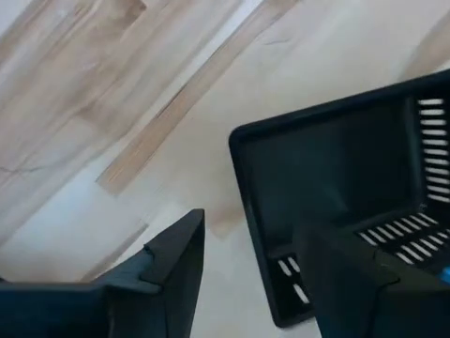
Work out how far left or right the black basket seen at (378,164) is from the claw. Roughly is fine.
With respect to the gripper tips, the lateral displacement of the black basket is 10 cm right.
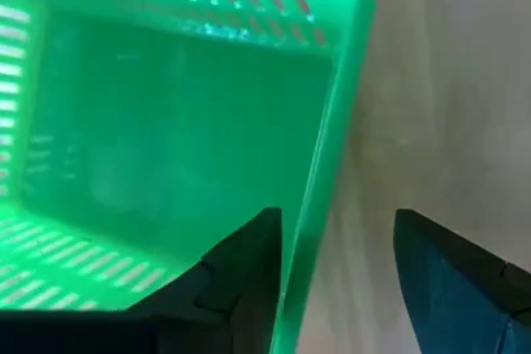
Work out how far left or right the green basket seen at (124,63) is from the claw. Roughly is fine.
With respect to the gripper tips, the lateral displacement of the green basket is 8 cm left.
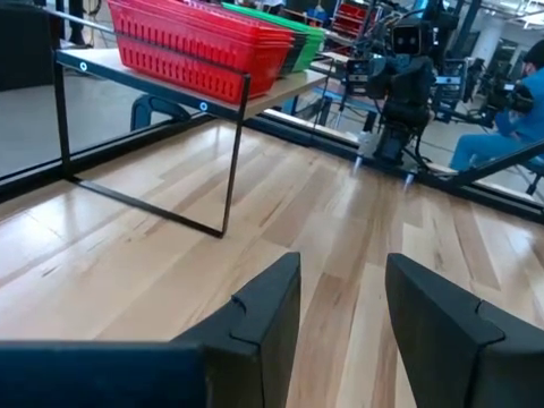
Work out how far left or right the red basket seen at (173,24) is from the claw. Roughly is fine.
With respect to the gripper tips, the lateral displacement of the red basket seen at (173,24) is 13 cm left.
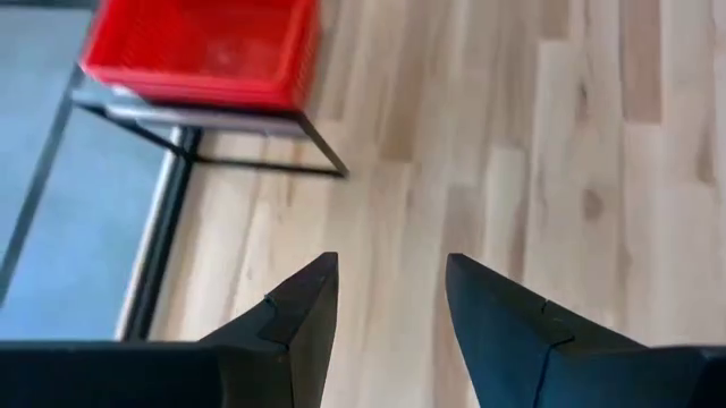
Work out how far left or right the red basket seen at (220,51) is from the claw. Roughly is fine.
With respect to the gripper tips, the lateral displacement of the red basket is 14 cm left.
